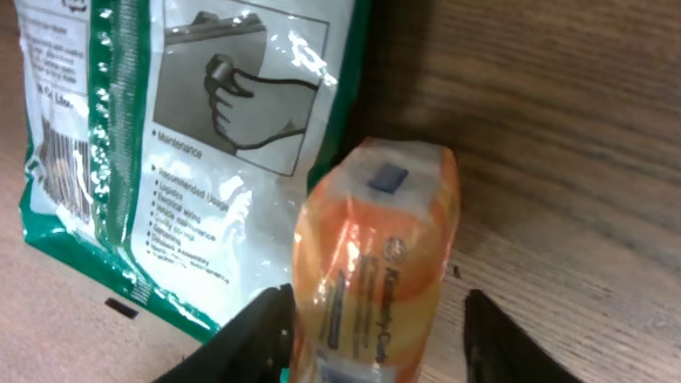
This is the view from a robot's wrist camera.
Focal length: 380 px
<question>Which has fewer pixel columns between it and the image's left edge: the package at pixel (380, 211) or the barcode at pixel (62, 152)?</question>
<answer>the barcode</answer>
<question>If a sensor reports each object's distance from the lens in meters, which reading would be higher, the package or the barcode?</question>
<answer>the barcode</answer>
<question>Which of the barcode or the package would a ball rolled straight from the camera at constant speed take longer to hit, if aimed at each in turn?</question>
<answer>the barcode</answer>
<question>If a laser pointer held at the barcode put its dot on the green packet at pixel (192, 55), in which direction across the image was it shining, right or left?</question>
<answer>right</answer>
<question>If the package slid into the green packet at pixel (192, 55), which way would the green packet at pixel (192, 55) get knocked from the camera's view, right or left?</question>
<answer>left</answer>
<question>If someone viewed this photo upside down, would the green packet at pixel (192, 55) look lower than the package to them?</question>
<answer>yes</answer>
